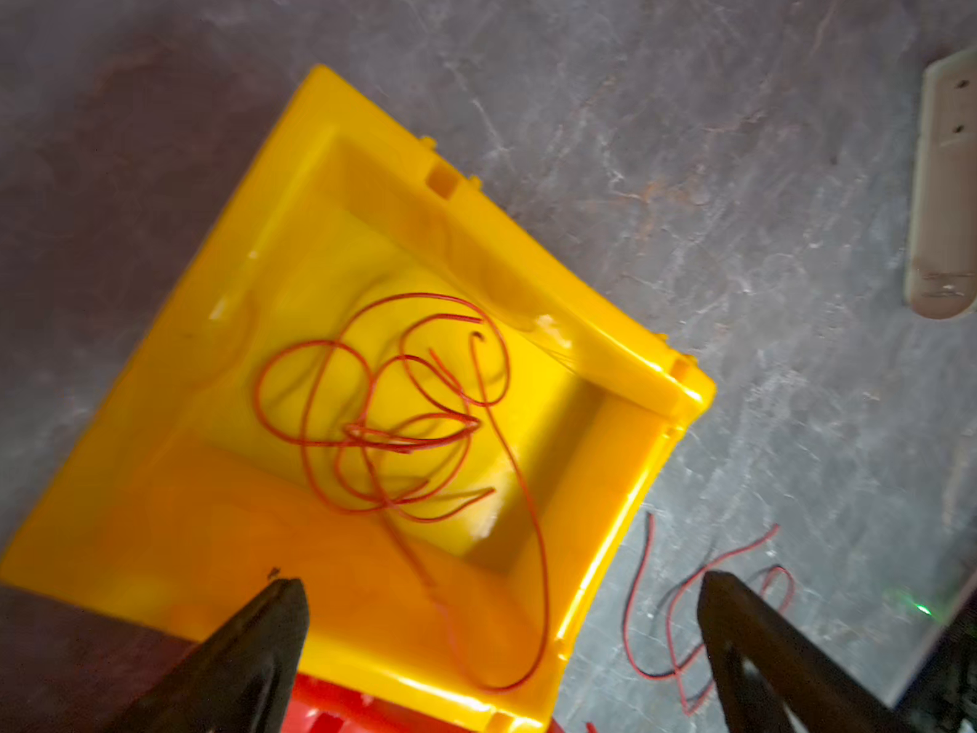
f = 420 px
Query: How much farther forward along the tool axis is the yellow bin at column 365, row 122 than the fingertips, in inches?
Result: 1.8 inches.
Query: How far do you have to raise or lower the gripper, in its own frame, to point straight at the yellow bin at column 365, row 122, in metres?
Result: 0.091 metres up.
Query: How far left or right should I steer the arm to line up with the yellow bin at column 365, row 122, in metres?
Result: 0.032 metres to the left.
